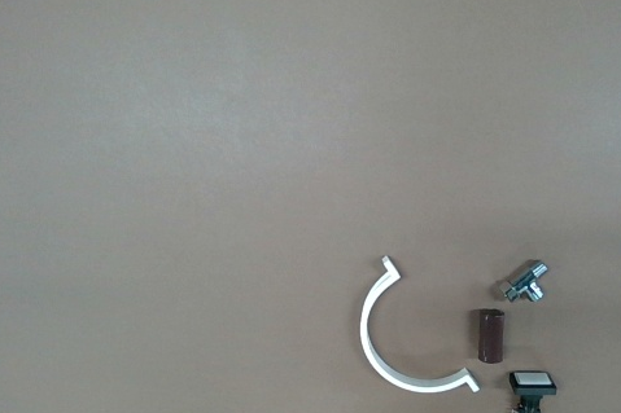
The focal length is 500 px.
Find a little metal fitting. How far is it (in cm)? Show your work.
Location: (520, 284)
Edge pixels: (509, 301), (546, 268)
Apparent size = √((546 - 509)² + (301 - 268)²) = 50 px
True size ≈ 5.8 cm
Distance = focal length · true size / apparent size = 500 · 5.8 / 50 = 58.0 cm
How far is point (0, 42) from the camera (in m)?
0.571
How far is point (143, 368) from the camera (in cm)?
64.5
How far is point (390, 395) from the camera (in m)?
0.643
